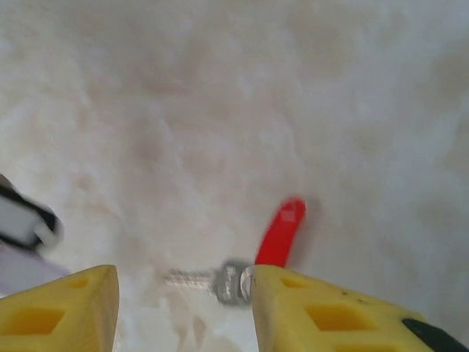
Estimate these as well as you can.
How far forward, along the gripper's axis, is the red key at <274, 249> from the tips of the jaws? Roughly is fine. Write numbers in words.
eight centimetres

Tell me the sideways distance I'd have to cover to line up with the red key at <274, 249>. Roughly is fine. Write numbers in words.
right: five centimetres

